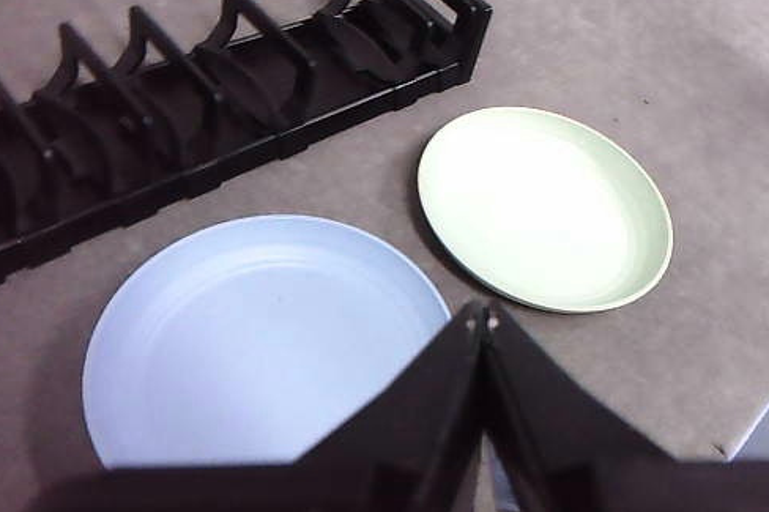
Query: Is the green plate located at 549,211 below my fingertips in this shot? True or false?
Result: False.
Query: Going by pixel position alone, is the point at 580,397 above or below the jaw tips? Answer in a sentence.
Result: In the photo, the point at 580,397 is below the jaw tips.
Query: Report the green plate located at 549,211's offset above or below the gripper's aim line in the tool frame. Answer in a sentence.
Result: The up/down offset of the green plate located at 549,211 from the tool axis, in the end effector's frame, is 14.7 centimetres down.
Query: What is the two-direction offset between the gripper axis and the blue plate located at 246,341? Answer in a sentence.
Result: The planar move that aligns the end effector with the blue plate located at 246,341 is 13.9 centimetres to the left and 16.6 centimetres down.
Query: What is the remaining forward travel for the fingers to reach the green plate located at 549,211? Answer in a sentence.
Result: The approach depth from the fingertips to the green plate located at 549,211 is about 40.1 centimetres.
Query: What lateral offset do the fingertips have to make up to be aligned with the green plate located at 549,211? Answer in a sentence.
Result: The left/right displacement of the green plate located at 549,211 relative to the tool tip is 5.3 centimetres to the right.
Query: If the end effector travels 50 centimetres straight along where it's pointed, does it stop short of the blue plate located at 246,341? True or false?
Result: false
